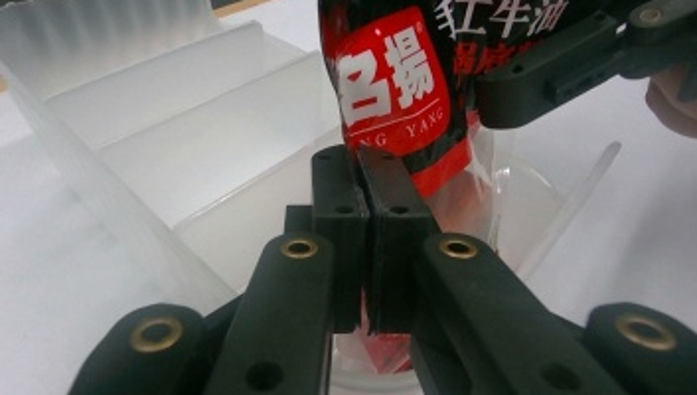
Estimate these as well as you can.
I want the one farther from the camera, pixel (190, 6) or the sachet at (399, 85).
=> pixel (190, 6)
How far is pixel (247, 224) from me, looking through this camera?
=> approximately 8.6 inches
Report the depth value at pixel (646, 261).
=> approximately 8.9 inches
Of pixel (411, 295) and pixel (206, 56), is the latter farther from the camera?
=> yes
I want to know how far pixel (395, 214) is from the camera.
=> approximately 3.1 inches
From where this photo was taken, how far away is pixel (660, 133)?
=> approximately 12.5 inches
